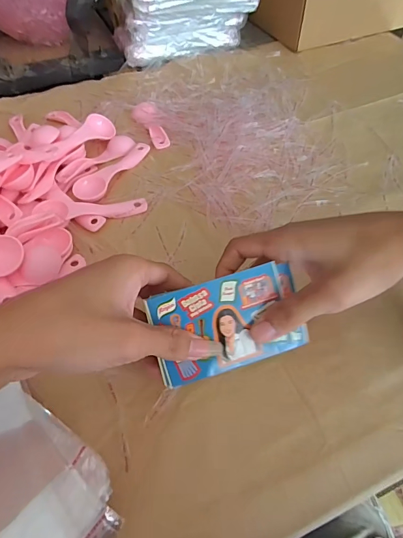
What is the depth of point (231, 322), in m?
0.24
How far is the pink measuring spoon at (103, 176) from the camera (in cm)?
40.8
